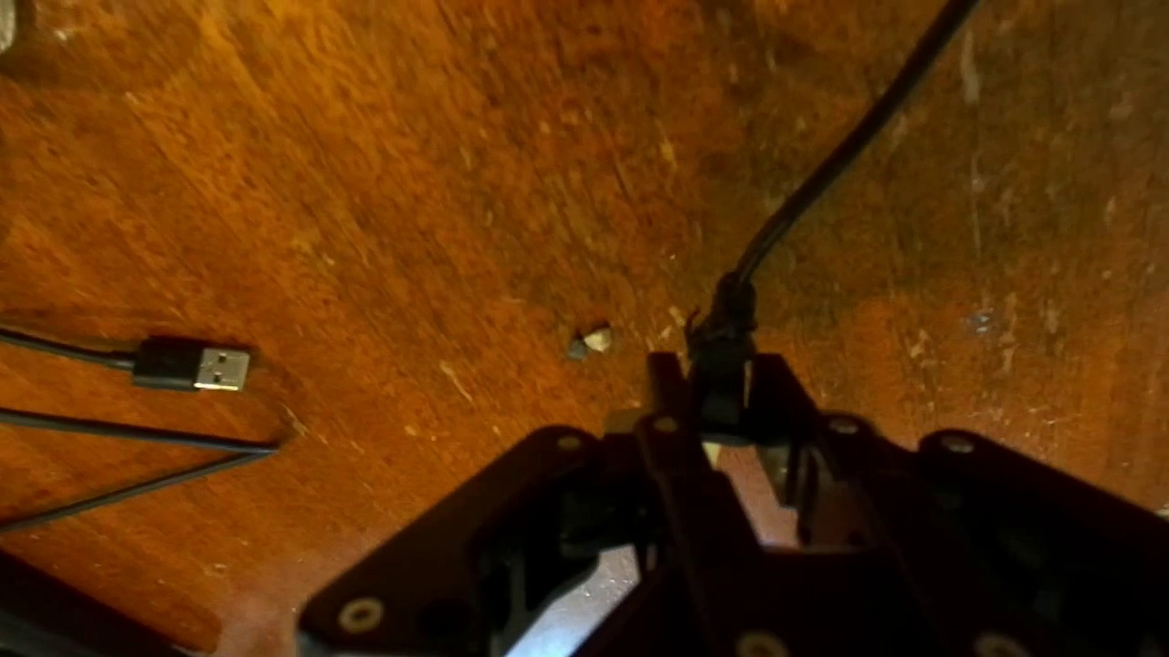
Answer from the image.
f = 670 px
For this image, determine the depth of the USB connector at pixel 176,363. Roughly 200 millimeters from the viewpoint.
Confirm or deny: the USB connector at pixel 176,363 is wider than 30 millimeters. No.
